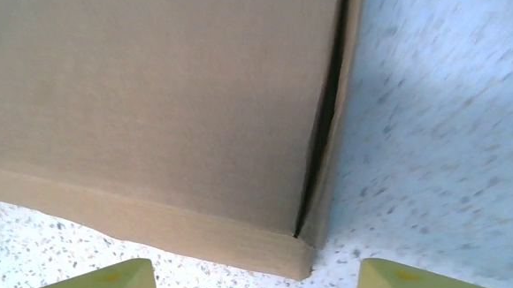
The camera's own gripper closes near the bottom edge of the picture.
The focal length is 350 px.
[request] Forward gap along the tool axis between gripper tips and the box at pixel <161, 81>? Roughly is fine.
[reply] 98 millimeters
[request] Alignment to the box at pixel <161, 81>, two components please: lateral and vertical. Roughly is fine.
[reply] Left by 46 millimeters, up by 26 millimeters
